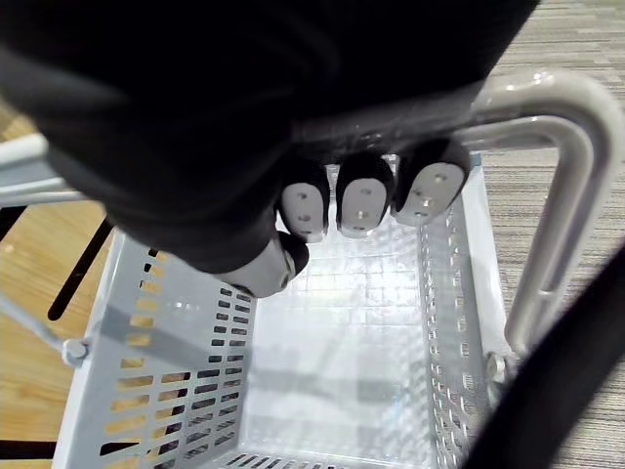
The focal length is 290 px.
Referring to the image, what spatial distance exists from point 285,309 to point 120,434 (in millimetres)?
206

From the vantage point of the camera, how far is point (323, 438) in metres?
0.325

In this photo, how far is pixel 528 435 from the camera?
84 mm

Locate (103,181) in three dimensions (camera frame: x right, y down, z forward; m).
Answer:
(-0.037, -0.012, 0.055)

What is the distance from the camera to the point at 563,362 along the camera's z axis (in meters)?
0.074

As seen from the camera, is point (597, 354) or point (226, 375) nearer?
point (597, 354)

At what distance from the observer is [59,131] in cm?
4.7

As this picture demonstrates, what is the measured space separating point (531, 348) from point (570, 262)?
3.3 cm

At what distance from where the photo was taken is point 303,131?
0.072 m

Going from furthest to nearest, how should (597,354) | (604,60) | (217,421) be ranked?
(604,60), (217,421), (597,354)

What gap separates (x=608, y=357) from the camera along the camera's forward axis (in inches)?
2.62

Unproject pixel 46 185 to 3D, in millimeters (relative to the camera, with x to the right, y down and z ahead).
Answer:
(-74, -17, 84)

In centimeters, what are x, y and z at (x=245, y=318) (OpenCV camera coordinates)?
(-7.4, 9.0, 36.8)

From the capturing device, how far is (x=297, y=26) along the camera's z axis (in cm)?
4.9

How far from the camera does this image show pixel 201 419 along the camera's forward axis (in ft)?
0.959

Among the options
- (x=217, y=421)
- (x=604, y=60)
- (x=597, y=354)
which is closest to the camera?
(x=597, y=354)

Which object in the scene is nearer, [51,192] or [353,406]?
[51,192]

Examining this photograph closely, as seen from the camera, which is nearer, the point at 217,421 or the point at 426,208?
the point at 426,208

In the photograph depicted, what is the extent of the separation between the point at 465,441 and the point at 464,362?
5.1cm

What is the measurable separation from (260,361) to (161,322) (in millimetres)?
154

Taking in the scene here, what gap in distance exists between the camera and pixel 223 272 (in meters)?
0.088

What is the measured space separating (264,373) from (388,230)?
0.775ft

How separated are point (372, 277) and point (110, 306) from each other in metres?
0.270
